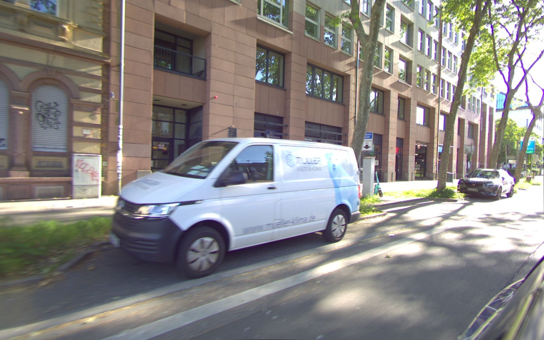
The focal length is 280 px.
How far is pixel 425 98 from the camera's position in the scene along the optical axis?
88.1 ft

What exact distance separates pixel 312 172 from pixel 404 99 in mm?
24655

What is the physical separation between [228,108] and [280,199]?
31.2ft

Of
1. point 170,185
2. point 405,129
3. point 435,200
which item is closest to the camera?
point 170,185

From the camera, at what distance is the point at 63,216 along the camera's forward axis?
21.5 feet

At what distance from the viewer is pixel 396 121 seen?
23.5 metres

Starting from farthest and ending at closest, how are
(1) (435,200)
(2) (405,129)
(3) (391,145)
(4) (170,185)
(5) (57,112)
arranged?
(2) (405,129) > (3) (391,145) > (1) (435,200) > (5) (57,112) > (4) (170,185)

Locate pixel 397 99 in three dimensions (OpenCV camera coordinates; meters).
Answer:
(10.78, -5.41, 23.45)

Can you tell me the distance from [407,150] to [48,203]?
25.9m

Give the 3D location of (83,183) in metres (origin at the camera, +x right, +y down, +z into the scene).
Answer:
(-6.11, 0.54, 9.29)

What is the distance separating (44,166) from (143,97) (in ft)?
13.1

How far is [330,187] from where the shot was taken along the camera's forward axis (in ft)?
17.7

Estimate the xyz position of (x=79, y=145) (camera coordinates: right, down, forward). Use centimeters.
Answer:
(-644, -71, 960)

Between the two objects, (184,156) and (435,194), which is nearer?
(184,156)

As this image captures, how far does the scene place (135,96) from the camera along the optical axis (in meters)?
10.7

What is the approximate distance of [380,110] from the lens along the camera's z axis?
933 inches

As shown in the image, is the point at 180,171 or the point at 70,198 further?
the point at 70,198

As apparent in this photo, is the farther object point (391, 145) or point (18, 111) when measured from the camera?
point (391, 145)

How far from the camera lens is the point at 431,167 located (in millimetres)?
29155

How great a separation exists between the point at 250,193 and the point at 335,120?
15.9 m

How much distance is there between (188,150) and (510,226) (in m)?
8.35

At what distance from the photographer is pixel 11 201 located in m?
8.04

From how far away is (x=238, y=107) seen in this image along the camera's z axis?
13.6m
